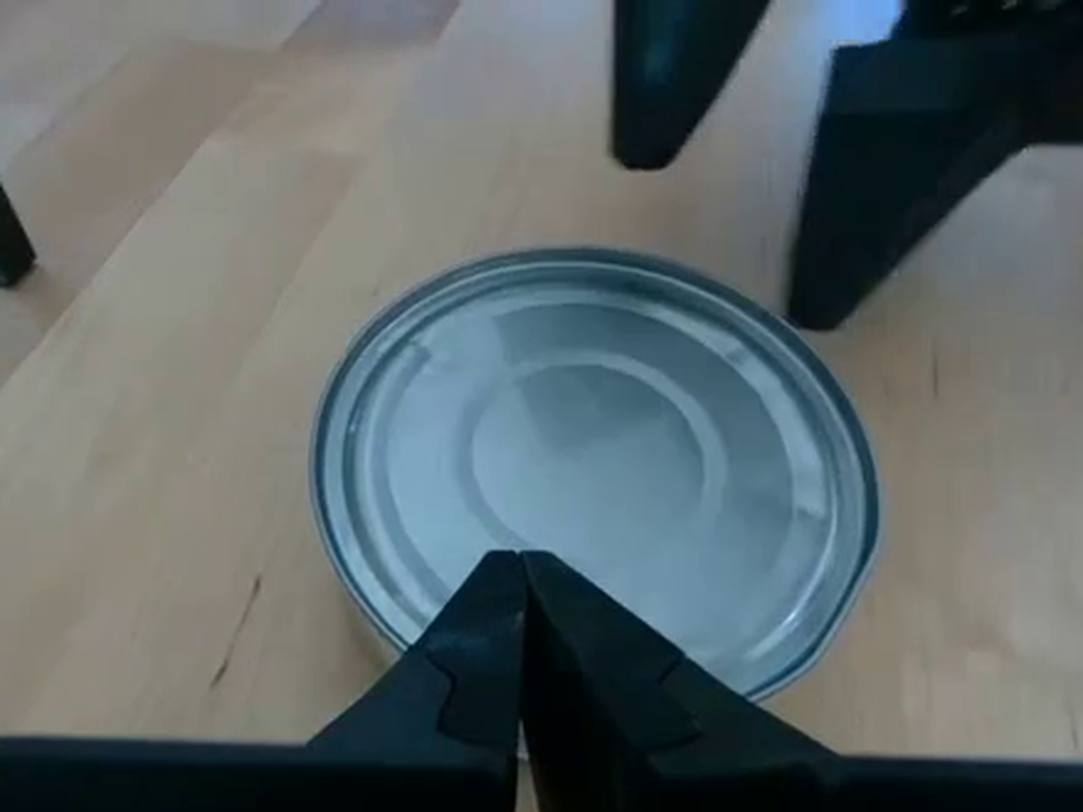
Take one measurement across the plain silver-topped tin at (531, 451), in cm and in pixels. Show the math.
Actual size ≈ 8.2 cm
Opposite edges: (316, 420), (880, 502)
Size in pixels = √((880 - 316)² + (502 - 420)²) = 570 px
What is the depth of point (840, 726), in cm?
12.2
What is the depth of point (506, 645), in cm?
7.6
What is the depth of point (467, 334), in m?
0.132
